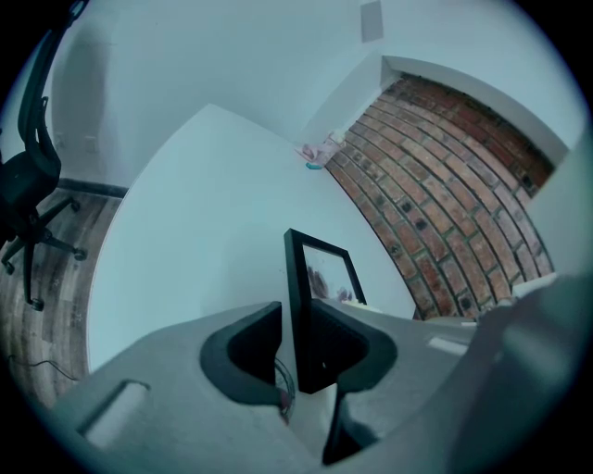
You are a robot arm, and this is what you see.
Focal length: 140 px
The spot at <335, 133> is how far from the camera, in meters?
0.524 meters
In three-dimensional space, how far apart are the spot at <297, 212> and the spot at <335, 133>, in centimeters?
53.9 centimeters
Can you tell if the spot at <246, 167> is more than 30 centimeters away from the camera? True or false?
false
